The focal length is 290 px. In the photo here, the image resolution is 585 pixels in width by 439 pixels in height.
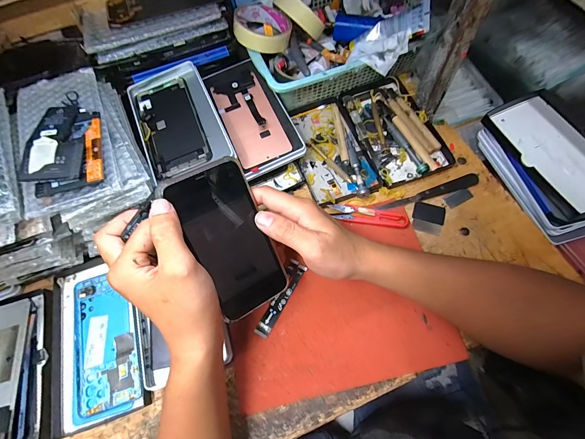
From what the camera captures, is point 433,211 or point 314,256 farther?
point 433,211

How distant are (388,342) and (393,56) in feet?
1.197

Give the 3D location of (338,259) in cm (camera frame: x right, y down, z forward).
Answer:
(4.2, 3.7, 26.3)

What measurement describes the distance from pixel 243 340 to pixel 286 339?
0.166 ft

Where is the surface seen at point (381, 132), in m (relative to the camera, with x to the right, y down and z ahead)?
(0.131, -0.129, 0.426)

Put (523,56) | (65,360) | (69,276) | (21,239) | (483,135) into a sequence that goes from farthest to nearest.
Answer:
(523,56)
(483,135)
(69,276)
(65,360)
(21,239)

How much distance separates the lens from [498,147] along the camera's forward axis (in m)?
0.409

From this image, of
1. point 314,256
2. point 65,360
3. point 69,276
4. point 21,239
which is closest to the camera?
point 314,256

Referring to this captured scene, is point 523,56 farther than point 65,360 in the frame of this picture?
Yes

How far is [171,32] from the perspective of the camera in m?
0.363

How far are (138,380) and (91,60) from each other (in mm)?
398

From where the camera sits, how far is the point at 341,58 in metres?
0.430

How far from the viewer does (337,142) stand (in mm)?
425

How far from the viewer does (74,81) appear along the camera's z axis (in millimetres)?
334

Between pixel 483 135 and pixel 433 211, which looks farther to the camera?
pixel 483 135

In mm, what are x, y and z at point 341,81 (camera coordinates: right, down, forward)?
(73, -206, 429)

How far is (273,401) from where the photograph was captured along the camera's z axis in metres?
0.313

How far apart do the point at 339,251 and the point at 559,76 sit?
57.2cm

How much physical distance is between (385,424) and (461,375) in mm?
224

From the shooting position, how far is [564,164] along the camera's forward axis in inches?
14.88

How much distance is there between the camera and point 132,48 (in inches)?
14.43

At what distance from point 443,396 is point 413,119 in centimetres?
41.5

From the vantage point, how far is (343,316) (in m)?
0.337
